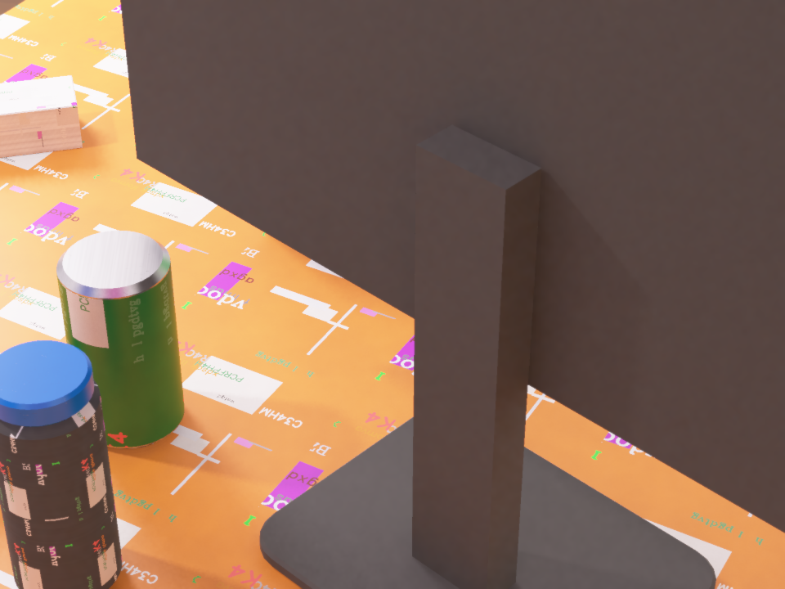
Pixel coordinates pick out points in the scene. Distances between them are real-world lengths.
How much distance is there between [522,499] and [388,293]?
16.7cm

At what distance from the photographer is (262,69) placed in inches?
35.53

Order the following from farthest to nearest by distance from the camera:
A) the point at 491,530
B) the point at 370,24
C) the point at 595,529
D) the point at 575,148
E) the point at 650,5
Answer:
the point at 595,529
the point at 491,530
the point at 370,24
the point at 575,148
the point at 650,5

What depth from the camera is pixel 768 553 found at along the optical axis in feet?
3.202

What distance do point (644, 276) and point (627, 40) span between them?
0.113 metres

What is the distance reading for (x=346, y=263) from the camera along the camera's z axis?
92.7 cm

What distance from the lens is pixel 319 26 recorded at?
0.853 meters

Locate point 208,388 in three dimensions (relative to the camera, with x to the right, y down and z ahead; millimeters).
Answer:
(-117, 60, 1092)

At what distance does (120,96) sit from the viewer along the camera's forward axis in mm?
1386

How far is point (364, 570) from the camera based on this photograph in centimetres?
95.1

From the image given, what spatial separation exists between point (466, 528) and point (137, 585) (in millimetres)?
191

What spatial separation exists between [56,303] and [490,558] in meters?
0.402

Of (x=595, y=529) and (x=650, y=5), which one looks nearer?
(x=650, y=5)

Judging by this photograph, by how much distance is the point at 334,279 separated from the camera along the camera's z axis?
3.894 ft

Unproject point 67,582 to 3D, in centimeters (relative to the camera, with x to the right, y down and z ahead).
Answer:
(-17.5, 15.6, 92.5)

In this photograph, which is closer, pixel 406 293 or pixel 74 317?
pixel 406 293

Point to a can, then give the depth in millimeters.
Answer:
(125, 332), 989 millimeters

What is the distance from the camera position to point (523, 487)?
3.296 feet
